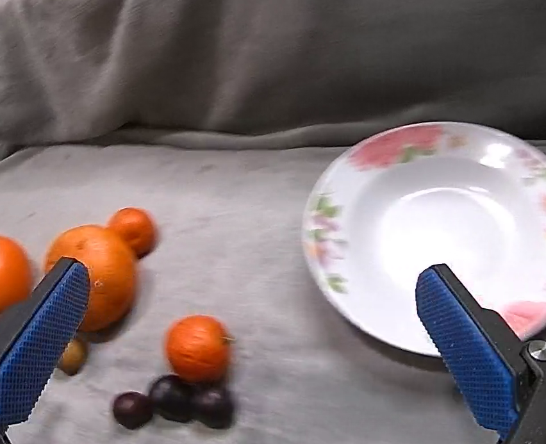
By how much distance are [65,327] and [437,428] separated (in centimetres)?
17.7

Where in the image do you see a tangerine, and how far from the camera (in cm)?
(198,347), 19.8 cm

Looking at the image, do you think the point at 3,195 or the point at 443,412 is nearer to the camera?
the point at 443,412

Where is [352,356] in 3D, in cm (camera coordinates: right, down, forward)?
(4.4, 7.7, 21.1)

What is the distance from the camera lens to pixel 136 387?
8.65 inches

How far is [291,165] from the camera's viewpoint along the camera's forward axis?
1.064 ft

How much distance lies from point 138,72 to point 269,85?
0.118 m

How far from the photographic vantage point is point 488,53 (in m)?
0.243

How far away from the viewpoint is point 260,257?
0.887 feet

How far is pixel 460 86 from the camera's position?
27.4 centimetres

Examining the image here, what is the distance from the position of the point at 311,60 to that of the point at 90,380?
0.912ft

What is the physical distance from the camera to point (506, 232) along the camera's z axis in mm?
228

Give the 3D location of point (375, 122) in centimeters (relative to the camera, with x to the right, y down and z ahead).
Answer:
(8.8, -8.3, 32.0)

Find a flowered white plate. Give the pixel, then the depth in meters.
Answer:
(440,222), 0.250 meters

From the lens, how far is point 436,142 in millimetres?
274

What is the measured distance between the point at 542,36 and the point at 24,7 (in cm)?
47.9

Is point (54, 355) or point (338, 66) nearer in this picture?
point (54, 355)

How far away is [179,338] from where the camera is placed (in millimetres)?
204
